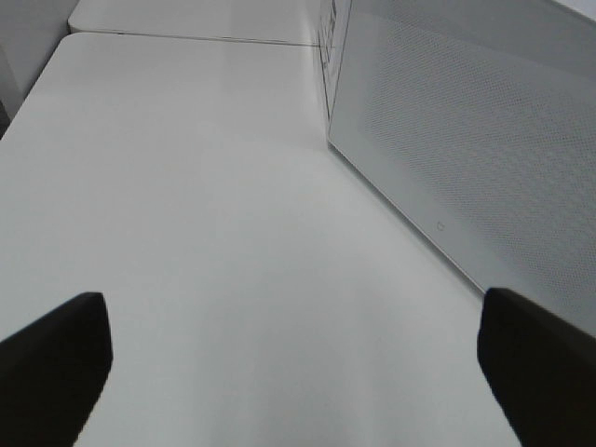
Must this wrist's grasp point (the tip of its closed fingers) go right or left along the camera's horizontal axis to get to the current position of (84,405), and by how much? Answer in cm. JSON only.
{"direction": "left", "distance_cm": 4.9}

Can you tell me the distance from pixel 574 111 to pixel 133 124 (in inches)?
17.99

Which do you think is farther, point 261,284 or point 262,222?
point 262,222

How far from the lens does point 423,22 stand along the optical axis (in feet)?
1.19

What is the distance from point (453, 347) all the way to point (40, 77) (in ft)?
1.93

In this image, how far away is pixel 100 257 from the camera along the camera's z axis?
16.68 inches

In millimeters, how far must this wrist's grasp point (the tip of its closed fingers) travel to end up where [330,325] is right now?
283

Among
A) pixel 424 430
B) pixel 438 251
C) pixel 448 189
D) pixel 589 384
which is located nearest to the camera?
pixel 589 384

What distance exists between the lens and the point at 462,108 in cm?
36.1

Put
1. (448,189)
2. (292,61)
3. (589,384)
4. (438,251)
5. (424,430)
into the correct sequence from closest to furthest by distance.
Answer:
(589,384) < (424,430) < (448,189) < (438,251) < (292,61)

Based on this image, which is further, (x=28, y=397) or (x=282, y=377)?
(x=282, y=377)

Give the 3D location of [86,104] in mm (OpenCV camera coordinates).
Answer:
(-261, -122, 575)

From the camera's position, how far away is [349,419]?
1.119 ft

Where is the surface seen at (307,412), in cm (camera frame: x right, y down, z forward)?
(0.9, 15.4, 34.2)

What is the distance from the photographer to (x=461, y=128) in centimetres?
36.9

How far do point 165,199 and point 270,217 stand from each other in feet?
0.36

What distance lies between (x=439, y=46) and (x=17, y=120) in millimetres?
477

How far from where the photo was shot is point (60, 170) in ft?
1.62

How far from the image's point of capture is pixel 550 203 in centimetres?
32.5

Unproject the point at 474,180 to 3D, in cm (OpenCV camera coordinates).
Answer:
(14.6, -1.9, 37.7)

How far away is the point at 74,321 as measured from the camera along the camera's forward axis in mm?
101

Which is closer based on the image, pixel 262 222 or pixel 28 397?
pixel 28 397

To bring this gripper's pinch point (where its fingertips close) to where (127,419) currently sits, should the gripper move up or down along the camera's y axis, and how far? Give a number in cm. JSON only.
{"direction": "down", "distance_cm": 12.2}

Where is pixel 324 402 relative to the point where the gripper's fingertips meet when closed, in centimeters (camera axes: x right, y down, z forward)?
(2.1, 11.8, 22.7)

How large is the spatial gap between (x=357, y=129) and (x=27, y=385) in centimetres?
43.4

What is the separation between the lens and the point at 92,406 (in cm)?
11.2

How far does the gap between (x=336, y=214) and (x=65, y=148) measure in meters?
0.31
